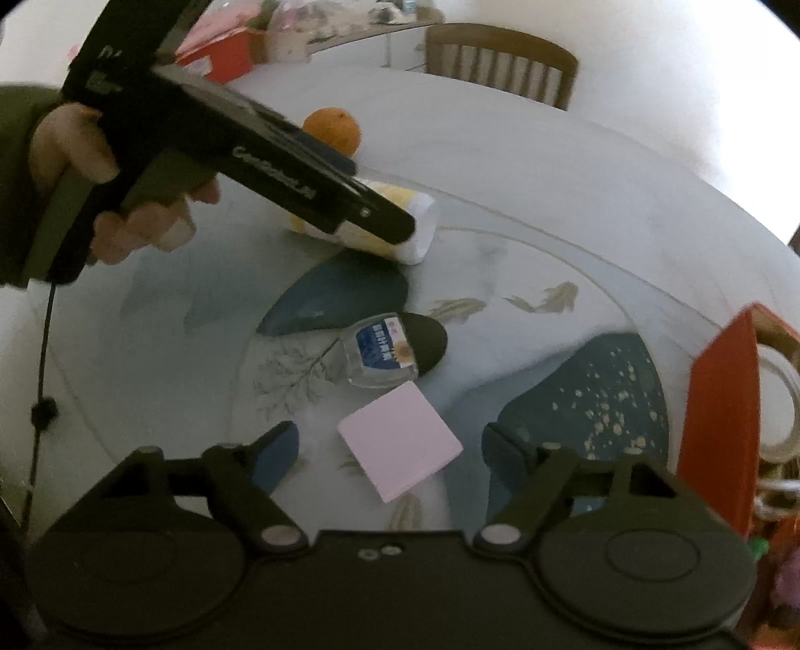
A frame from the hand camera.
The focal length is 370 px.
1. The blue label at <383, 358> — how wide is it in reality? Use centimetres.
About 2.3 cm, judging by the image.
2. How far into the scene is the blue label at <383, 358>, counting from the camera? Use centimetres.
About 17.6 cm.
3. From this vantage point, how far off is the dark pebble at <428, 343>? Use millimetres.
The camera is 182 mm from the dark pebble at <428, 343>.
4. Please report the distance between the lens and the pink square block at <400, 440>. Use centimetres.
It's roughly 15.8 cm from the lens.
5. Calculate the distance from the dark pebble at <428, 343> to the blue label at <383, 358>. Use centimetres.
Approximately 2.4 cm.
